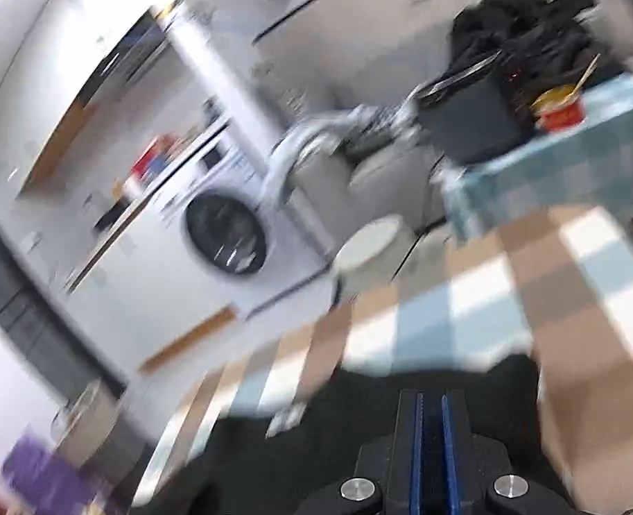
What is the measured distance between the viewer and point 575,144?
2.706 feet

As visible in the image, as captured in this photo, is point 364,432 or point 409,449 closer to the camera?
point 409,449

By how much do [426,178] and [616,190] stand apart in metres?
0.86

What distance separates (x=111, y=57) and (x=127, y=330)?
6.281 feet

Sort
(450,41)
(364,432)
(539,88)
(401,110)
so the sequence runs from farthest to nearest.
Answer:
(450,41) → (401,110) → (539,88) → (364,432)

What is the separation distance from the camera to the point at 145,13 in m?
2.00

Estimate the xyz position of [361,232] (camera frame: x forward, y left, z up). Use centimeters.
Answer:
(170.7, -18.0, 9.9)

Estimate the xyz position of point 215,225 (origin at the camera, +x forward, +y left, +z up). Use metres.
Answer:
(2.320, 0.567, 0.179)

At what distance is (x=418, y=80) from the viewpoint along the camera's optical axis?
7.370 ft

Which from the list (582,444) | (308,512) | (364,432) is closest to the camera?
(308,512)

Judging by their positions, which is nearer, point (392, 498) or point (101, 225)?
point (392, 498)

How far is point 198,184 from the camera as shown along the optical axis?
2.16m

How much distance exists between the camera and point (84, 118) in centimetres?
279.7

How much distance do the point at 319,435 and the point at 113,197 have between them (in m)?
3.33

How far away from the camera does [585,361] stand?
0.25m

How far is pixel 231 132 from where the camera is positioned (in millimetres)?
2036

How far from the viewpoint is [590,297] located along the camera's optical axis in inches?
11.51

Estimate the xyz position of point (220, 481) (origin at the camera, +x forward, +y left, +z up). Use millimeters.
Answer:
(407, 115, -232)

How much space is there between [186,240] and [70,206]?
1882mm

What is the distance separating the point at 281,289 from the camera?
233.5 centimetres

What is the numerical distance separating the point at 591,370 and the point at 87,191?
12.311ft

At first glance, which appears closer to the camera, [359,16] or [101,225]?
[359,16]

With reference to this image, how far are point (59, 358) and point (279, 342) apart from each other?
2997 millimetres
